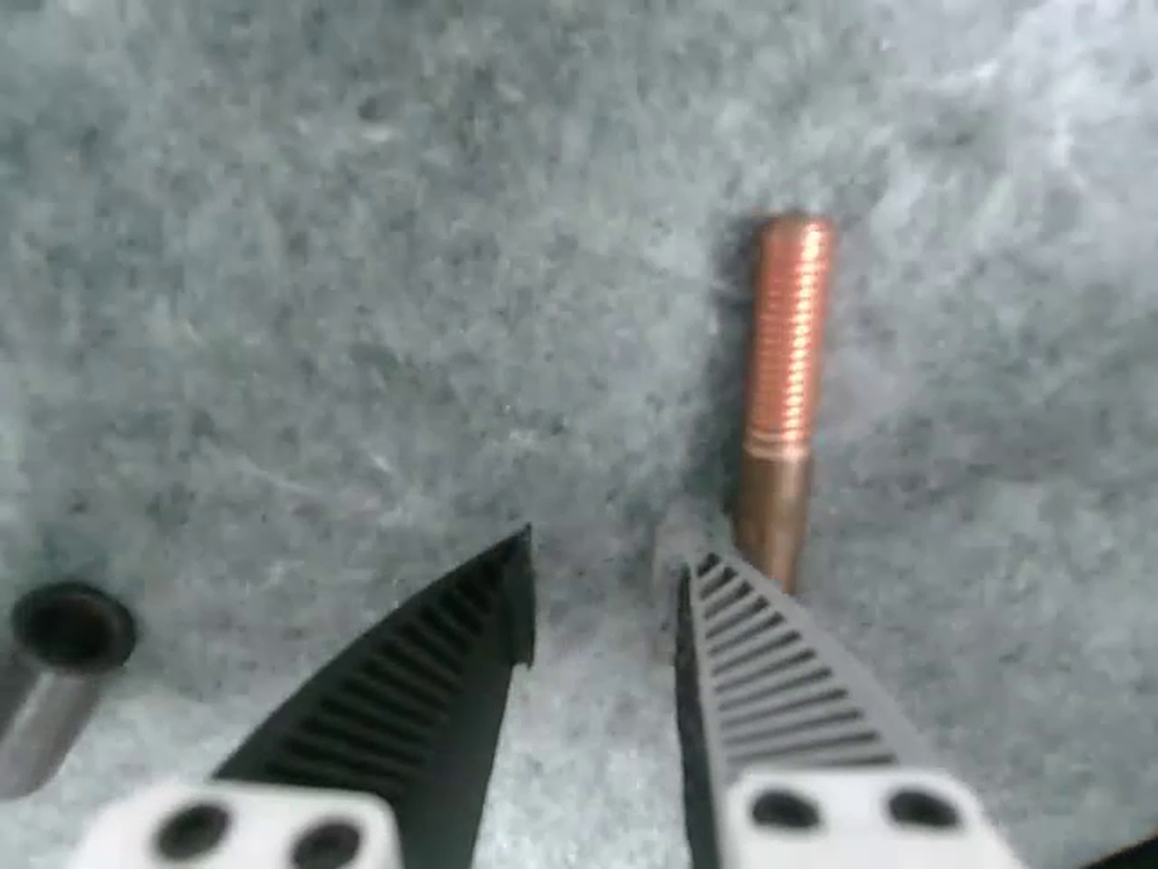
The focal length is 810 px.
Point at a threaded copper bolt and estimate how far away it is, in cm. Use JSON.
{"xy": [793, 239], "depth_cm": 9.6}
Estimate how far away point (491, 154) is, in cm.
10.0
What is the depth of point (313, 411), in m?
0.117
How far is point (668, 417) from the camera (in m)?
0.113
